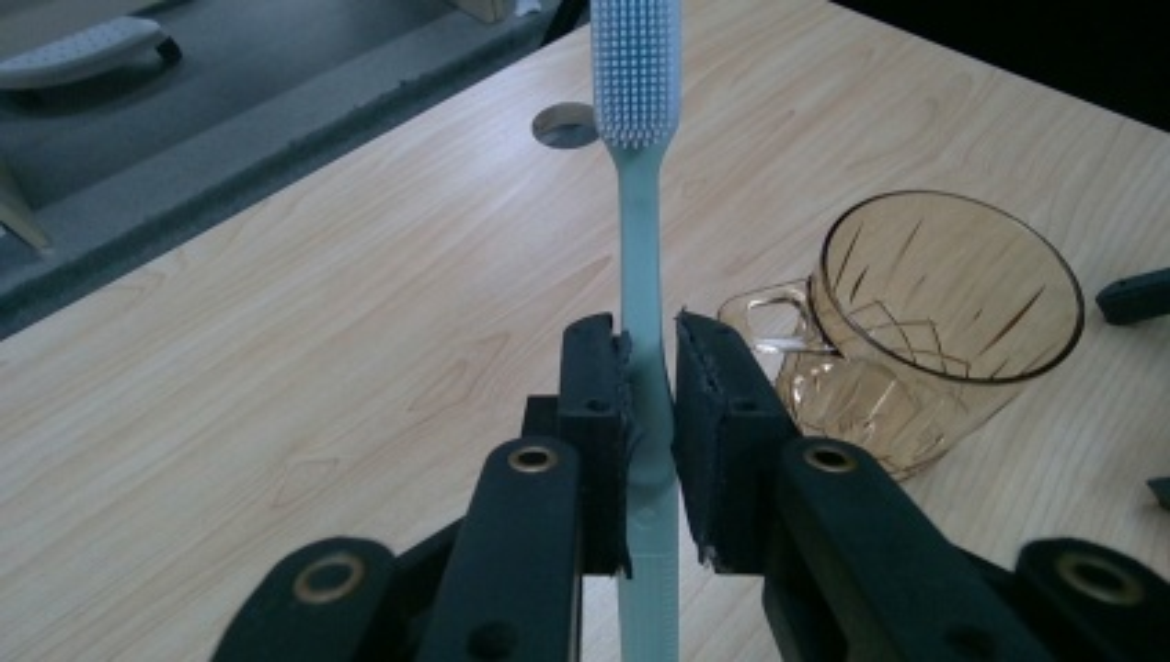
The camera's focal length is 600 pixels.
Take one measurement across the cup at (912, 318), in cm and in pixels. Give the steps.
True span ≈ 7.7 cm
Opposite edges: (839, 221), (986, 417)
Span in pixels = √((986 − 839)² + (417 − 221)²) = 245 px
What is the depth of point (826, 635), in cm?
6.5
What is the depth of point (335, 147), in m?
1.29
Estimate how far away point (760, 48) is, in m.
0.44
